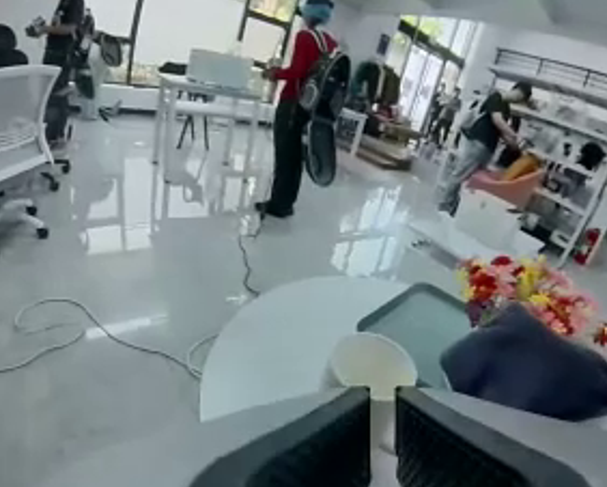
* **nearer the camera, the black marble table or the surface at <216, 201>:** black marble table not visible
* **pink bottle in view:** NO
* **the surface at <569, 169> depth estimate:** 2.78 m
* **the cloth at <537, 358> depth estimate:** 0.12 m
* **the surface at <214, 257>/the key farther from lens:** not visible
